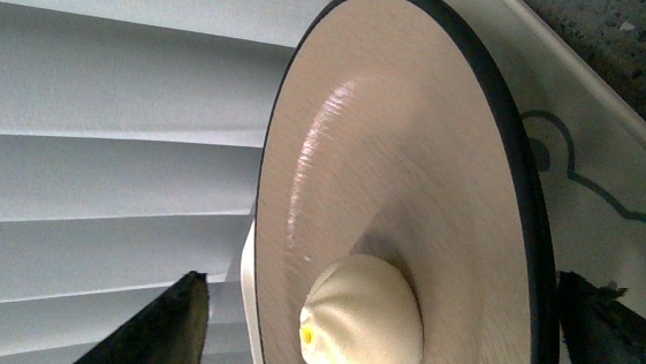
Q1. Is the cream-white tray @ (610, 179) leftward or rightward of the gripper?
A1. Hmm, right.

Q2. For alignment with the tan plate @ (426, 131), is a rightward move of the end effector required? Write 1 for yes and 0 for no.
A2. 1

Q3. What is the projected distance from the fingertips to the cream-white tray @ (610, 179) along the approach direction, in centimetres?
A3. Around 3.4cm to go.

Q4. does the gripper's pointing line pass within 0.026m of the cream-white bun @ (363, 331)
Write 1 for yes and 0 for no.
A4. 0

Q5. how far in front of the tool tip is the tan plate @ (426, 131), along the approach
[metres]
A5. Approx. 0.077m.

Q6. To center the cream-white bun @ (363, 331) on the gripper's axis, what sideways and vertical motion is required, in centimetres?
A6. It's 0.2cm to the right and 5.6cm down.

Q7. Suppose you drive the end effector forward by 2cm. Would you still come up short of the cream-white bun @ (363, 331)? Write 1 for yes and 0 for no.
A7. 1

